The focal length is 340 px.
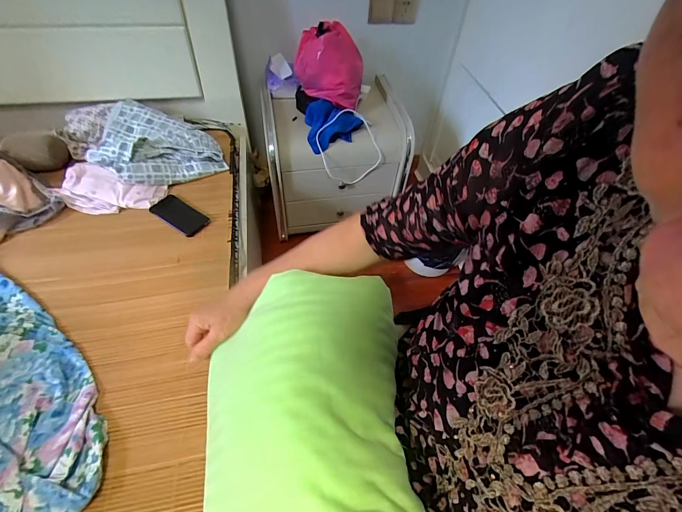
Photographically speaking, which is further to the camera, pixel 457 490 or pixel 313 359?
pixel 313 359

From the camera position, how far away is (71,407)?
1.879 ft

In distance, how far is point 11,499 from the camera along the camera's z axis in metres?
0.47

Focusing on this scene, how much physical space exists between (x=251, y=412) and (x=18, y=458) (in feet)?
1.59

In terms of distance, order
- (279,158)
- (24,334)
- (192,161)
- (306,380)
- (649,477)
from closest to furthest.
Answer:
1. (649,477)
2. (306,380)
3. (24,334)
4. (192,161)
5. (279,158)

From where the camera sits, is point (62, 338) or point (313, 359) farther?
point (62, 338)

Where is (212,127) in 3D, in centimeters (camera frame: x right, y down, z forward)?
(-42.3, -42.3, 110.6)

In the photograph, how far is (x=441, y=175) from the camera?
320mm

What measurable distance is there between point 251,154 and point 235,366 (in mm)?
1082

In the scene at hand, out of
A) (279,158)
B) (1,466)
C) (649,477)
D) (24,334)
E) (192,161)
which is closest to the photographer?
(649,477)

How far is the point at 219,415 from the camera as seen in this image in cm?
35.9

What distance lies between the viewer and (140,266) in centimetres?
77.5

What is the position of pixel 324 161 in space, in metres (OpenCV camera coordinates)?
(-0.054, -0.306, 1.085)

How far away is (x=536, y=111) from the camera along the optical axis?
0.765 feet

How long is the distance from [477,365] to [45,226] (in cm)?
102.5

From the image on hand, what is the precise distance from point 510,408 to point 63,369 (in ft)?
2.44

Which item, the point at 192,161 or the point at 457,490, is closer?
the point at 457,490

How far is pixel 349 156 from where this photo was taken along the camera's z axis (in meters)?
1.10

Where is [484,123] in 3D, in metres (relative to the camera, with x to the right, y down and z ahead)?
(0.624, -0.574, 1.457)

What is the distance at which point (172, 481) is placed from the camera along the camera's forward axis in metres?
0.52

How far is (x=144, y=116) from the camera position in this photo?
97.7 centimetres

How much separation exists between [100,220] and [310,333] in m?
0.79

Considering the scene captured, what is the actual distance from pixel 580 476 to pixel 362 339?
0.22m
